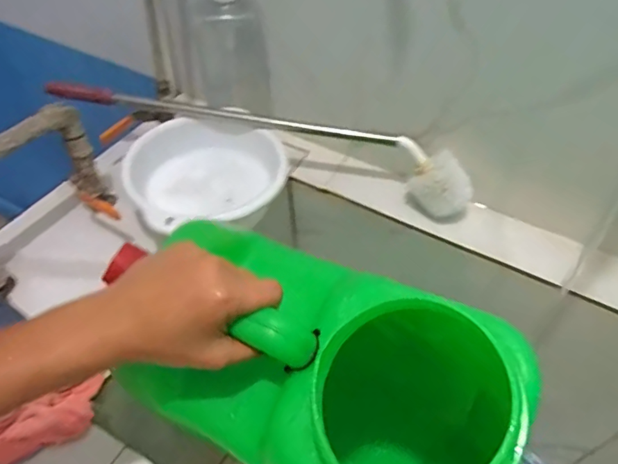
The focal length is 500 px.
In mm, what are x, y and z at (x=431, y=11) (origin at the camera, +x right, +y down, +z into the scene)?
(144, -259, 581)

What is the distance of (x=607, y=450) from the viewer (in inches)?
29.31

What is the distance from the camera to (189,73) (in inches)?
32.56

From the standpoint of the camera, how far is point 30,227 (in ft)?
2.118

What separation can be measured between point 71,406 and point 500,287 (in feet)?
1.739

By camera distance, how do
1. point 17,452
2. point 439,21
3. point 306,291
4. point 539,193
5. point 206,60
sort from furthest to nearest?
1. point 206,60
2. point 539,193
3. point 439,21
4. point 17,452
5. point 306,291

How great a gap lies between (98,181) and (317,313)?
420 mm

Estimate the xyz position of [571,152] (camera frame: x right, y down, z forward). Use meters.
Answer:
(0.326, -0.099, 0.614)

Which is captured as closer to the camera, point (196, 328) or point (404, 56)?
point (196, 328)

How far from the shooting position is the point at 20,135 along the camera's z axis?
1.724 feet

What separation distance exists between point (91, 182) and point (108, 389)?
0.867 feet

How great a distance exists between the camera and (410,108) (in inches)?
25.47

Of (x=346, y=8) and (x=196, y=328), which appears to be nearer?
(x=196, y=328)

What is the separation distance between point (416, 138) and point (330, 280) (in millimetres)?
350

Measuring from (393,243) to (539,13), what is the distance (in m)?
0.347

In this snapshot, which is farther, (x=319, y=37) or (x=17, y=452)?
(x=319, y=37)

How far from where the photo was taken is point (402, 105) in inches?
25.54

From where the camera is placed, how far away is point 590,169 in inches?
24.20

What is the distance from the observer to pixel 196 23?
2.236ft

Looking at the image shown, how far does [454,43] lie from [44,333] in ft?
1.729

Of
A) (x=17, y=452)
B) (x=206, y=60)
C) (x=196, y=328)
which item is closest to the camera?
(x=196, y=328)

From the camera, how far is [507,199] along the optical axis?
0.673m

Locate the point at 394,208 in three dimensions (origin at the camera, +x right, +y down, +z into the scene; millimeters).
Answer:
(124, -35, 717)
